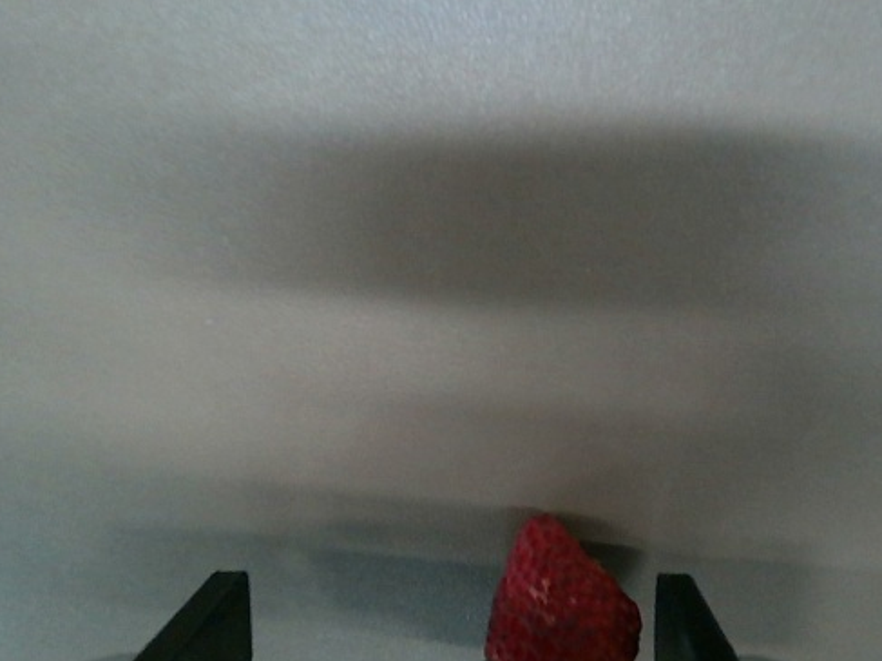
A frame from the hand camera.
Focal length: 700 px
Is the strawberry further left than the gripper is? no
